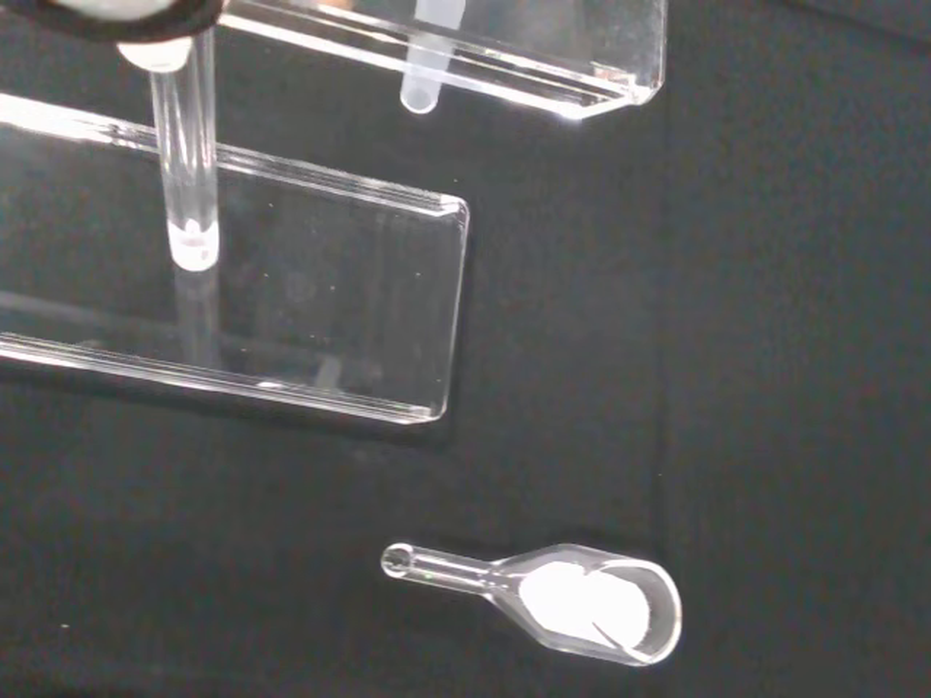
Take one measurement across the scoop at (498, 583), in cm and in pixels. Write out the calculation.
Physical size ≈ 10.6 cm
Edges: (382, 558), (681, 622)
Size in the image = √((681 − 382)² + (622 − 558)²) = 306 px
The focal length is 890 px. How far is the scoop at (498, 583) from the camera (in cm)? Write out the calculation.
Distance = focal length × physical size ÷ size in the image = 890 × 10.6 ÷ 306 = 30.8 cm
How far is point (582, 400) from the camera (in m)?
0.349
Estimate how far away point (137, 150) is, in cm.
33.8
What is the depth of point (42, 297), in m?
0.309
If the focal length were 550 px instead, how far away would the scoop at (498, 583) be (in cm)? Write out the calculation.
Distance = focal length × physical size ÷ size in the image = 550 × 10.6 ÷ 306 = 19.1 cm
